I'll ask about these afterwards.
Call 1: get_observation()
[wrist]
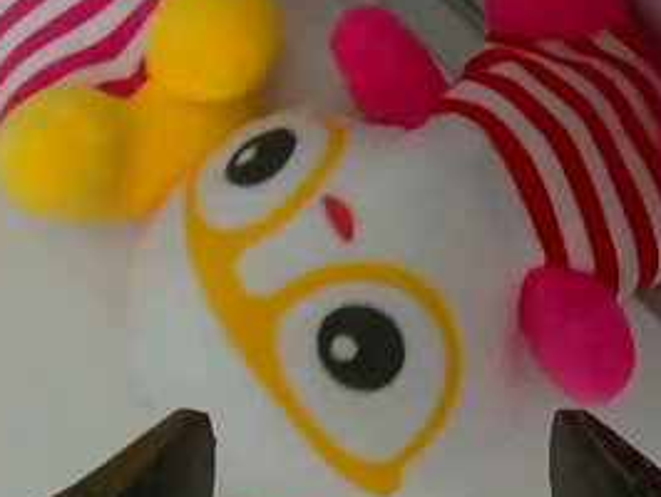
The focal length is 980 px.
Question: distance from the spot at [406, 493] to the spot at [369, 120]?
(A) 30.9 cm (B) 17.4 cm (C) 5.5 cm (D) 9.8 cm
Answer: D

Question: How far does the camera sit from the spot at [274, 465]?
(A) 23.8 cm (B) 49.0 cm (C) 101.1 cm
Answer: A

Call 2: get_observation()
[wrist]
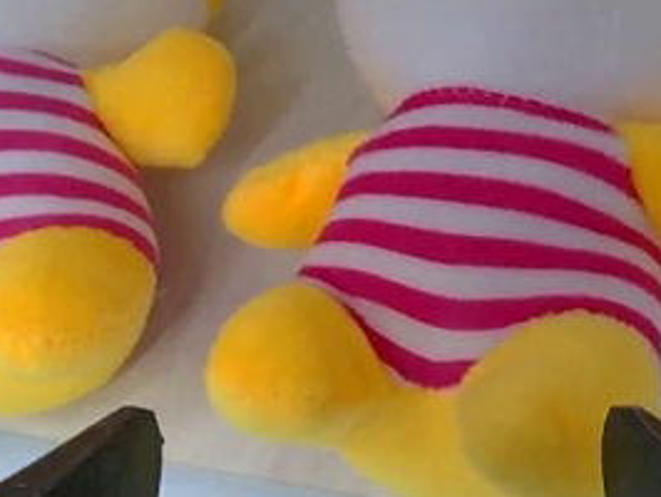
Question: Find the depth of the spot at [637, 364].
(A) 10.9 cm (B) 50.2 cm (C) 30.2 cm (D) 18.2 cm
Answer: D

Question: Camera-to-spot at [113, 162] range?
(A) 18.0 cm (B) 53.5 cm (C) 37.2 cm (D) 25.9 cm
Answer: D

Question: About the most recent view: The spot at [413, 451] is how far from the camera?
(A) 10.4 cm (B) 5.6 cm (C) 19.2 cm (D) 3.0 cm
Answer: C

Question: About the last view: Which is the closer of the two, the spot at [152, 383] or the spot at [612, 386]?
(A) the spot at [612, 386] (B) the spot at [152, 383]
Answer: A

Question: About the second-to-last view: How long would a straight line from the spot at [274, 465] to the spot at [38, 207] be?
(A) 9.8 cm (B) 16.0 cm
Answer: A

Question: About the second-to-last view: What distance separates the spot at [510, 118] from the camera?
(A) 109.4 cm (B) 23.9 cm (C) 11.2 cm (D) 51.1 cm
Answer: B

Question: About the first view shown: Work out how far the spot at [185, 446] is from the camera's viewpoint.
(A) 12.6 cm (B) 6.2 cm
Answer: A

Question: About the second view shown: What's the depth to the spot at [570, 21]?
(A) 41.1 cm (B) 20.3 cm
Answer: B

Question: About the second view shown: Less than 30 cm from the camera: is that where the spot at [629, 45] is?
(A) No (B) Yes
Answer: B

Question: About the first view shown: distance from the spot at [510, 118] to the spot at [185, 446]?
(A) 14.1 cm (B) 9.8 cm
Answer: A

